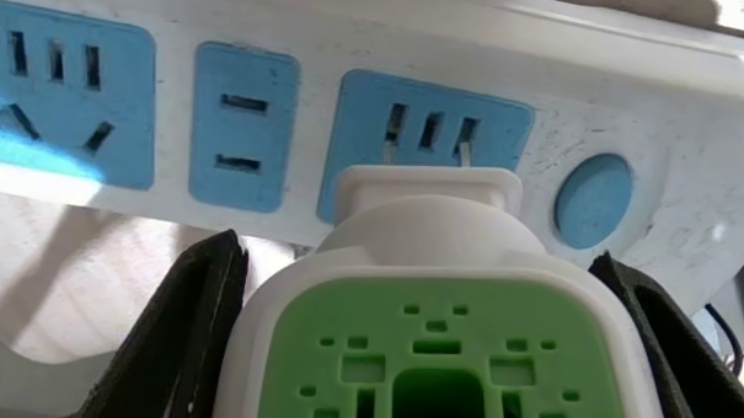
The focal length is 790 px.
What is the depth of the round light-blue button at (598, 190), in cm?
16.4
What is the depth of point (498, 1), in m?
0.15
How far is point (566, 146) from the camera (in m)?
0.15
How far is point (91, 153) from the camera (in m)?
0.16
